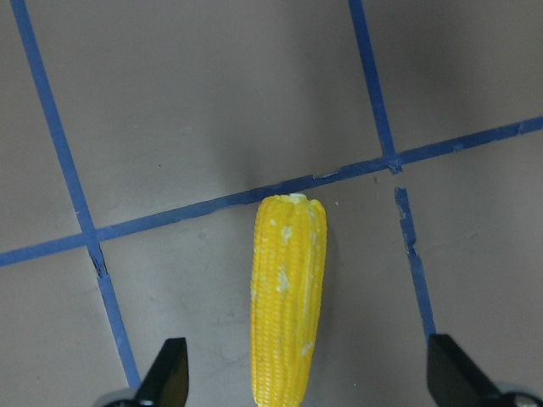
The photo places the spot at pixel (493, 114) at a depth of 12.0 inches.
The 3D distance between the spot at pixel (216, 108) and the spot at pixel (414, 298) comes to 8.5 inches.
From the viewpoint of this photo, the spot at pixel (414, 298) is 12.5 inches away.
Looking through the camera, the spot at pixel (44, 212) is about 11.6 inches away.
